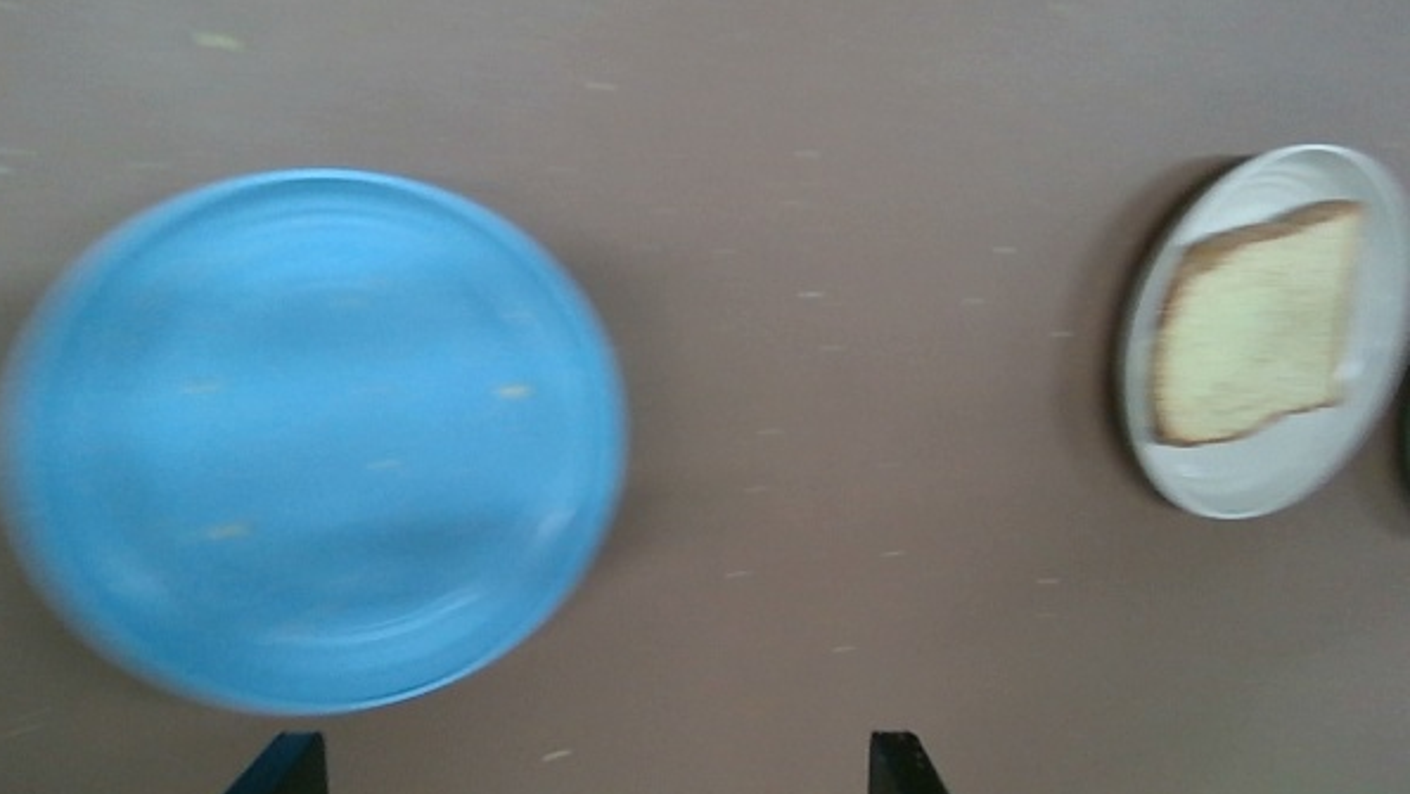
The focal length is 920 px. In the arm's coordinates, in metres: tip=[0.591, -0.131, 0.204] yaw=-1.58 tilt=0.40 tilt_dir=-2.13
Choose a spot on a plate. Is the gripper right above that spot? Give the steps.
Plate: at (311, 415)
Going straight down, the gripper lands at: (446, 423)
Error right in the picture ~ -0.048 m
Error up in the picture ~ 0.009 m
Picture right, in the arm's axes = (cos(yaw), sin(yaw)) = (cos(-1.58), sin(-1.58)) = (-0.009, -1.000)
Picture up, in the arm's axes = (-sin(yaw), cos(yaw)) = (1.000, -0.009)
Move = error right * picture right + error up * picture up = -0.048 * (-0.009, -1.000) + 0.009 * (1.000, -0.009) = (0.009, 0.048) m
Goal = tip + move = (0.591, -0.131) + (0.009, 0.048) = (0.600, -0.083) m
Length of the move = sqrt(0.009**2 + 0.048**2) = 0.049 m
Lined up (within 0.02 m)? 0.049 >= 0.02, so no
